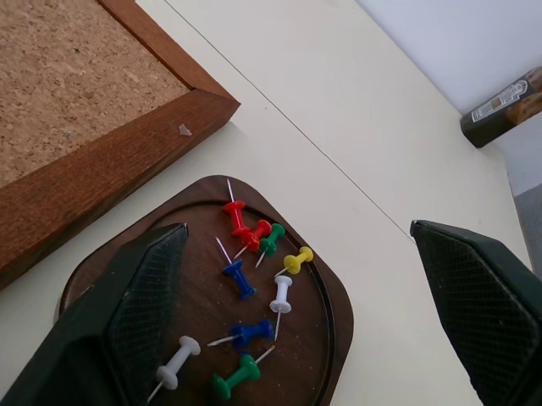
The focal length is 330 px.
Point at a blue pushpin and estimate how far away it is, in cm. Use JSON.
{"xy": [241, 333], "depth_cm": 14.2}
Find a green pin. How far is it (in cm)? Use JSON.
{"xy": [268, 244], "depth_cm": 16.8}
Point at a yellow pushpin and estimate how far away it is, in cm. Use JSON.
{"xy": [292, 262], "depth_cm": 17.2}
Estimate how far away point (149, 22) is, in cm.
19.3
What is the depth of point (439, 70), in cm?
57.5
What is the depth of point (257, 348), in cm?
14.7
